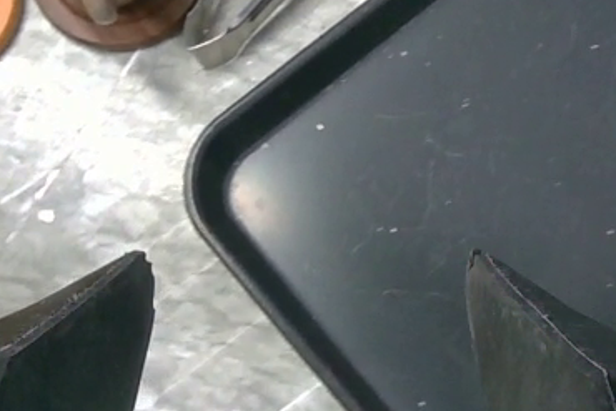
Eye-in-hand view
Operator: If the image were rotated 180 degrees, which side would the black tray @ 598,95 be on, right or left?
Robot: Left
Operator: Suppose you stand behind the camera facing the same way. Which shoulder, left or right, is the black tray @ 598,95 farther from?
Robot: Left
